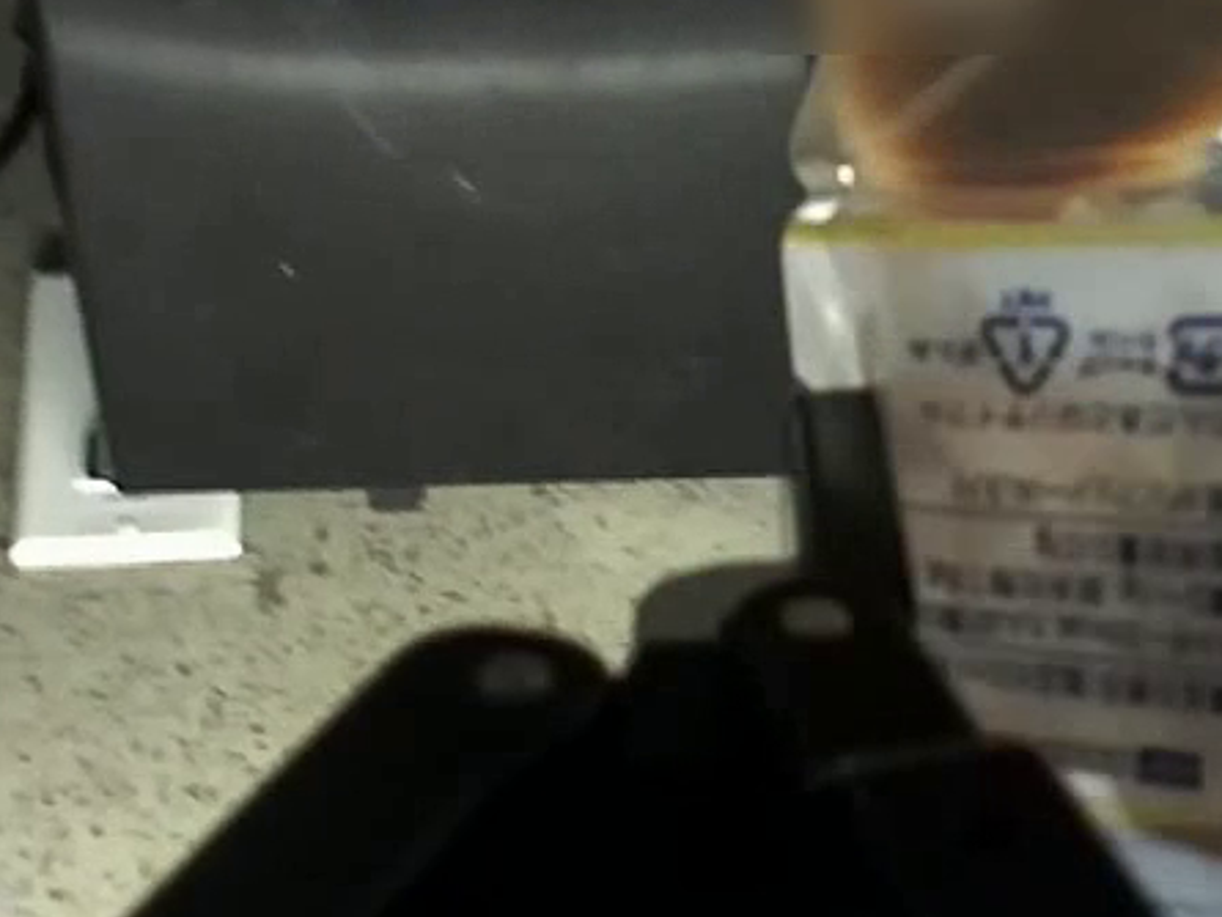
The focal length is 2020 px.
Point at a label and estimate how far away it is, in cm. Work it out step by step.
Position in the image: (1151, 372)
Edges: (1111, 223), (1122, 802)
Apparent size = sqrt((1122 - 1111)^2 + (802 - 223)^2) = 579 px
True size: about 4.6 cm
Distance = focal length * true size / apparent size = 2020 * 4.6 / 579 = 16.0 cm
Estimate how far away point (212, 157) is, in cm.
48.3
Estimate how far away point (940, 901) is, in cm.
9.2
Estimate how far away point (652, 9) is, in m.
0.466
